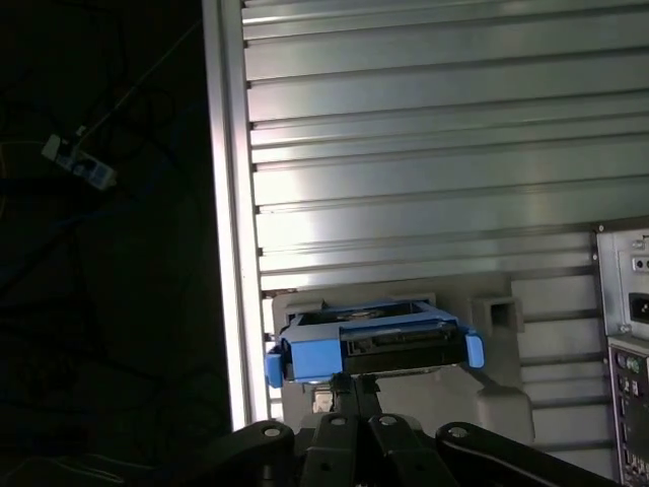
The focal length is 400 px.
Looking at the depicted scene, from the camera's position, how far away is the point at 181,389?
1192 millimetres

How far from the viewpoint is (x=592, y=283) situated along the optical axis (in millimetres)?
363

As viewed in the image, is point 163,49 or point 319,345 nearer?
point 319,345

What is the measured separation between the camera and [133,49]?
1.22m

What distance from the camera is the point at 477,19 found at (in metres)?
0.37

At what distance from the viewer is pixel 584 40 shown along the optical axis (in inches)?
14.48

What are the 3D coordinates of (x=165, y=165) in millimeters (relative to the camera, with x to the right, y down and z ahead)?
(-479, -250, 1206)

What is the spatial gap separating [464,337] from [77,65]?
1.44 metres

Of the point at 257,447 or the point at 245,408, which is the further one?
the point at 245,408

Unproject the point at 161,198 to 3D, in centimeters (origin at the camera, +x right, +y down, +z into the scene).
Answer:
(-48.9, -15.1, 120.3)

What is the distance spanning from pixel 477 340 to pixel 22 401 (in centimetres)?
145.7

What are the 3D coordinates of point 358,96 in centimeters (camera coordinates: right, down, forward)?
(3.2, -14.2, 37.4)

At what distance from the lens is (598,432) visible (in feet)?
1.18

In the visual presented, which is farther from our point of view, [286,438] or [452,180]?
[452,180]

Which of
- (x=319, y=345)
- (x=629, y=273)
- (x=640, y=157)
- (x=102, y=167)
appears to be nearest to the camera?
(x=319, y=345)

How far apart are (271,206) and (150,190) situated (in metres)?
0.96

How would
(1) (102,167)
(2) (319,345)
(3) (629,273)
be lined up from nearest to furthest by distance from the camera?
(2) (319,345) → (3) (629,273) → (1) (102,167)

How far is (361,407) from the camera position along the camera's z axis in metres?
0.14

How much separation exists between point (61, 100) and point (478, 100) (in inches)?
51.43

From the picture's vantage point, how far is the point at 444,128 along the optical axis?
1.216 ft

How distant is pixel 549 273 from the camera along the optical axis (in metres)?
0.36

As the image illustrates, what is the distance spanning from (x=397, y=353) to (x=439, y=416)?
6.43 inches

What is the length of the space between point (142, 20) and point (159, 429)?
1.25 m
